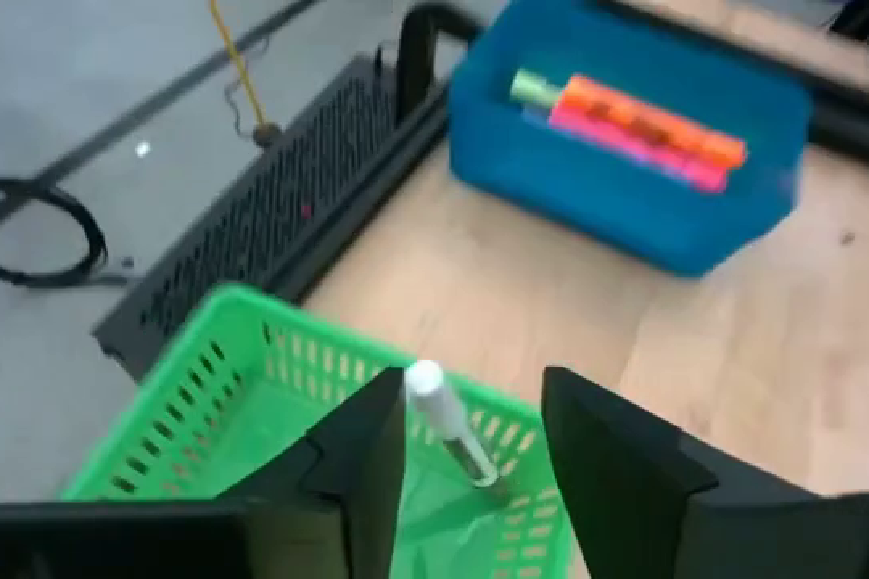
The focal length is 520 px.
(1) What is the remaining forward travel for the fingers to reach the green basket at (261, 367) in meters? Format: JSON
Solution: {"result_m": 0.106}
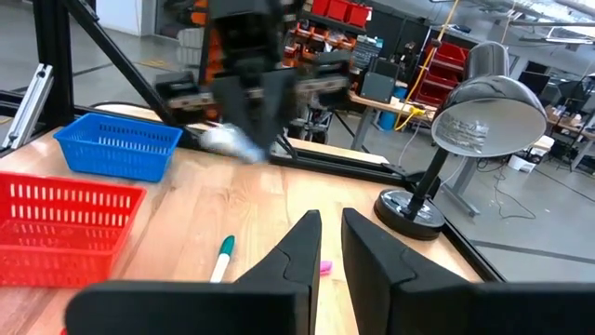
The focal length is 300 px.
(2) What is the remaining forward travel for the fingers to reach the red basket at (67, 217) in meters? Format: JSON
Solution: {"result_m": 0.202}
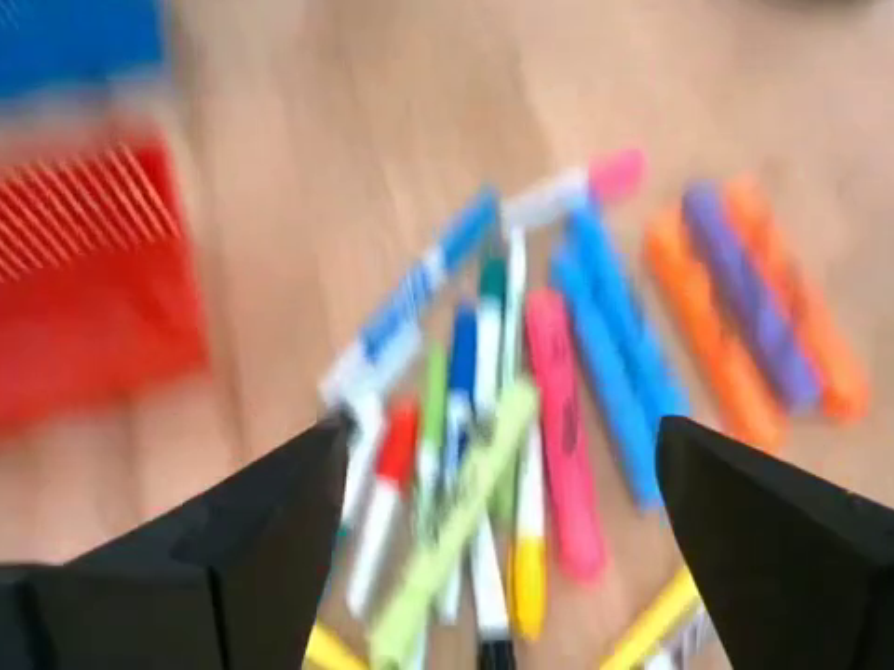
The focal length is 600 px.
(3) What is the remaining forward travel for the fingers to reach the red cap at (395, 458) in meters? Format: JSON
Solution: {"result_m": 0.128}
